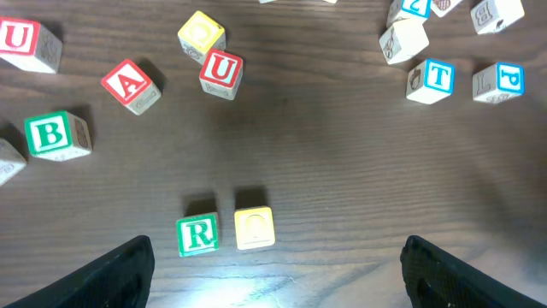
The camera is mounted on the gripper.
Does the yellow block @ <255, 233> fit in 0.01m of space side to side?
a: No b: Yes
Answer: a
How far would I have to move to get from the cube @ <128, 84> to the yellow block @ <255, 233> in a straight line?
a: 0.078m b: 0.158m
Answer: b
